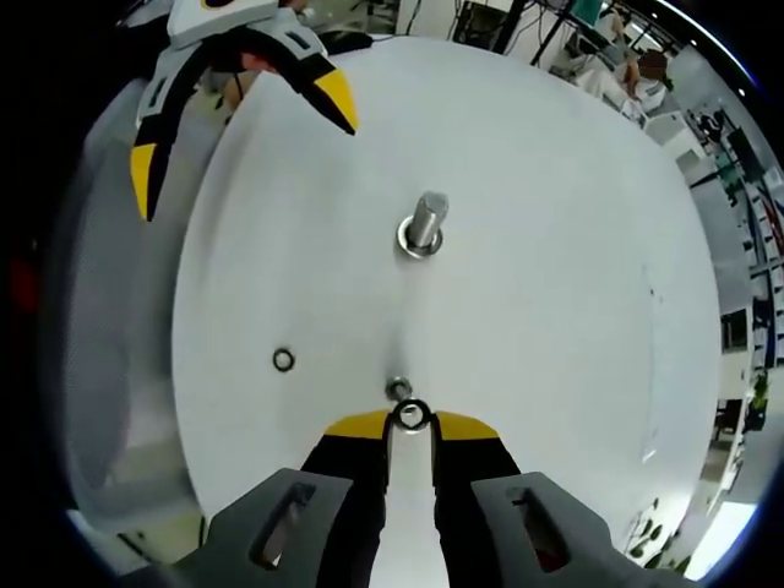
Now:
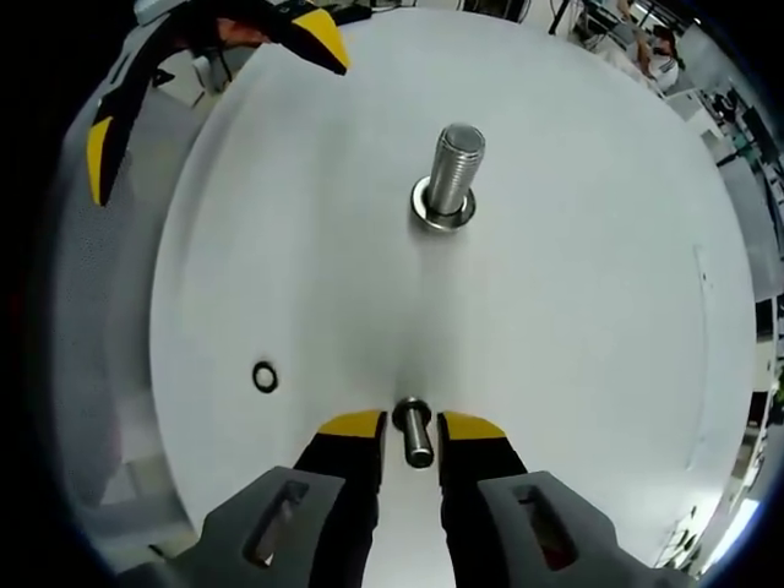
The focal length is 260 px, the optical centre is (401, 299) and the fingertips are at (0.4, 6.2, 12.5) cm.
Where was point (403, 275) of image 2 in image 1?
[390, 289]
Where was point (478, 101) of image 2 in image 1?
[459, 134]
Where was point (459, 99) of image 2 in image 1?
[443, 136]
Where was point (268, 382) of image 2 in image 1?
[286, 363]
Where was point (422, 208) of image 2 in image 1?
[404, 241]
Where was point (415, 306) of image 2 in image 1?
[398, 313]
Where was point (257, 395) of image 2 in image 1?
[276, 374]
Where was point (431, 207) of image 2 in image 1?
[411, 241]
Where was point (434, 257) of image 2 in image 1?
[413, 278]
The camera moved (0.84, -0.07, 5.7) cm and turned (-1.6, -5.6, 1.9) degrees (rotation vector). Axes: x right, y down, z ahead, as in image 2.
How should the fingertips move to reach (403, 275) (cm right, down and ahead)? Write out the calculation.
Match in image 1: (390, 289)
Lens distortion: too large to triangulate
Depth ≈ 14.3 cm
Right of the camera = (x − centre x) × depth ÷ focal length = (403 − 401) × 14.3 ÷ 260 = 0.1 cm
Down from the camera = (y − centre y) × depth ÷ focal length = (275 − 299) × 14.3 ÷ 260 = -1.3 cm
Offset = (right, down, depth) − fingertips = (0.1, -1.3, 14.3) − (0.4, 6.2, 12.5) = (-0.3, -7.5, 1.8) cm
Between the fingers? no
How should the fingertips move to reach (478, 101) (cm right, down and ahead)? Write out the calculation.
Match in image 1: (459, 134)
Lens distortion: too large to triangulate
Depth ≈ 16.8 cm
Right of the camera ≈ 6.6 cm
Down from the camera ≈ -17.1 cm
Offset = (right, down, depth) − fingertips = (6.6, -17.1, 16.8) − (0.4, 6.2, 12.5) = (6.2, -23.3, 4.3) cm
Between the fingers? no
